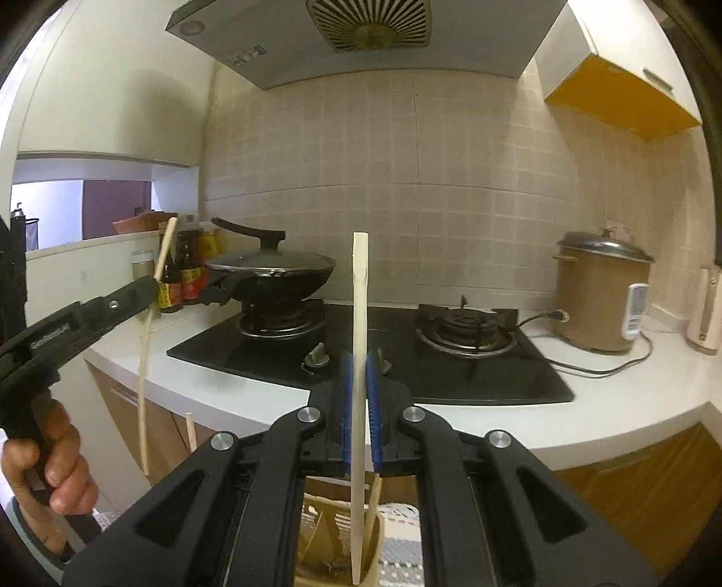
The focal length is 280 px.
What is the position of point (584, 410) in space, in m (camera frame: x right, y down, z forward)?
(0.323, 0.167, 0.274)

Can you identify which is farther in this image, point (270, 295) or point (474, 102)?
point (474, 102)

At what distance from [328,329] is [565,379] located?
0.490 m

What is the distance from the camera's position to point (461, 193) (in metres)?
0.734

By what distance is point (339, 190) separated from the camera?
0.809 meters

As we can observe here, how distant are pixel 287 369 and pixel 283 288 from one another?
163 mm

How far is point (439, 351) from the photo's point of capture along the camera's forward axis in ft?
1.606

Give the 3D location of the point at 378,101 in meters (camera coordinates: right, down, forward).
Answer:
(0.060, -0.596, 0.713)

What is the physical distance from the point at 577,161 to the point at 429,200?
543mm

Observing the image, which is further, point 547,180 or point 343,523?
point 547,180

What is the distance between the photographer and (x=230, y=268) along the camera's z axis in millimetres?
476

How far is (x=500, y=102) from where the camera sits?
2.062 feet

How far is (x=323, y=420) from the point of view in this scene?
7.9cm

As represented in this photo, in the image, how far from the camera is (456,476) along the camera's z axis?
0.176 ft

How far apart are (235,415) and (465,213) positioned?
752 millimetres

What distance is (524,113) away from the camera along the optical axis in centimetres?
61.8

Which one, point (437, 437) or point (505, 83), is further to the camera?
point (505, 83)

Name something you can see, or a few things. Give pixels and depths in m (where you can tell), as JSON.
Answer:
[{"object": "upright wooden chopstick", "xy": [360, 289], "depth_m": 0.131}, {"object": "slatted holder", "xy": [325, 538]}, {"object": "lidded wok", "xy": [275, 271], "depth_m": 0.480}]
